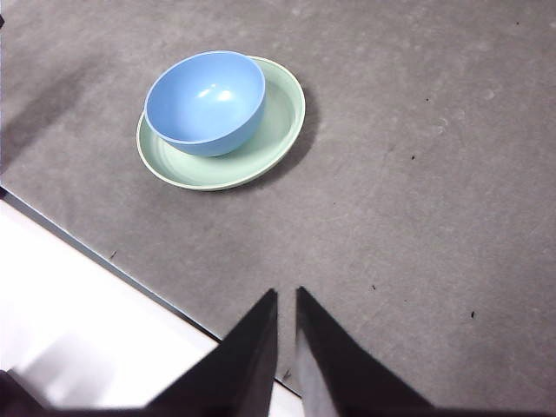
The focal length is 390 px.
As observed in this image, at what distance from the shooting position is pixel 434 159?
0.40 meters

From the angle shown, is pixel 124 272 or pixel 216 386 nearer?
pixel 216 386

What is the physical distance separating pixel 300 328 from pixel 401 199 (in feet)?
1.01

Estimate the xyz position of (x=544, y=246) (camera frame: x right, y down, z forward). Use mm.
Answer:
(226, 34, 343)

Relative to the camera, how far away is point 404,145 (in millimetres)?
417

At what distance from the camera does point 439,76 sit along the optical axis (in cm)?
45.8

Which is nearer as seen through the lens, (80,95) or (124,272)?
(124,272)

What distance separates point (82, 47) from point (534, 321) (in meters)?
0.67

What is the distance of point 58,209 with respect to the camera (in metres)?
0.45

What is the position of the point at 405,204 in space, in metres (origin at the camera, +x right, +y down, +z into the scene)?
(0.118, -0.003, 0.384)

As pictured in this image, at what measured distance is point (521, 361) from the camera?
0.30m

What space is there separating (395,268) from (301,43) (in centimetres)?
33.3

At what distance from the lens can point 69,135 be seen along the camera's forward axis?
51.1 centimetres

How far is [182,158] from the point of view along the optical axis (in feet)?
1.50

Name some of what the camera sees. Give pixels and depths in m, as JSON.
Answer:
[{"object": "plate", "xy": [280, 122], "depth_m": 0.450}]

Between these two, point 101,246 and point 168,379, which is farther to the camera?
point 101,246

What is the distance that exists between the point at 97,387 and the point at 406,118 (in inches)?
15.95

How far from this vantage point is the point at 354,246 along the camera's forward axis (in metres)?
0.37
